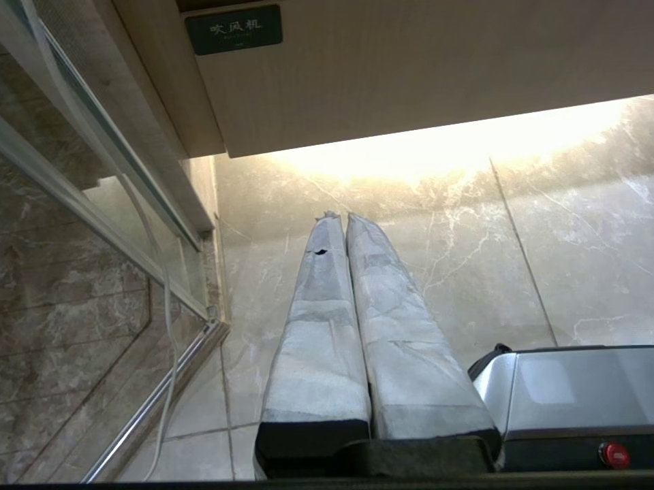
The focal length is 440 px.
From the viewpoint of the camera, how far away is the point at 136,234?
1.514ft

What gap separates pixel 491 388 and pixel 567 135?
2.207ft

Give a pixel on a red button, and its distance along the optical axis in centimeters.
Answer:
(614, 454), 49.6 centimeters

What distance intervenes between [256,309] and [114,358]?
25.3cm

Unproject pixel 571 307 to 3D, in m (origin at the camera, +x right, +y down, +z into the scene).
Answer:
(0.441, 0.116, 0.816)

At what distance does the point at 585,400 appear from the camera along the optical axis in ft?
1.70

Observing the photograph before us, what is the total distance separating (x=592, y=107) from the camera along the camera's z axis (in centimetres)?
93.6

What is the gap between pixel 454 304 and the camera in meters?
0.81

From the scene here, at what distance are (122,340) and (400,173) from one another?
619 millimetres

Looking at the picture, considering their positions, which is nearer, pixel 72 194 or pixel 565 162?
pixel 72 194

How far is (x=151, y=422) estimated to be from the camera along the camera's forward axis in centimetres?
68.0

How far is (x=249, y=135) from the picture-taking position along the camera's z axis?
0.65 metres

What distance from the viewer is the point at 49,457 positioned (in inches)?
25.41

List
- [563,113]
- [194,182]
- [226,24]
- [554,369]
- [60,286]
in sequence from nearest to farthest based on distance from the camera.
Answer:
[226,24]
[554,369]
[194,182]
[60,286]
[563,113]

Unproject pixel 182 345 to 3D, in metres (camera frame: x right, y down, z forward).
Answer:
(-0.249, 0.172, 0.727)

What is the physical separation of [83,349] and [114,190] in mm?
424

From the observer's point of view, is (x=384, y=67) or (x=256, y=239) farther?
(x=256, y=239)

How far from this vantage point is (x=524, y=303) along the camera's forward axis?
0.82 m
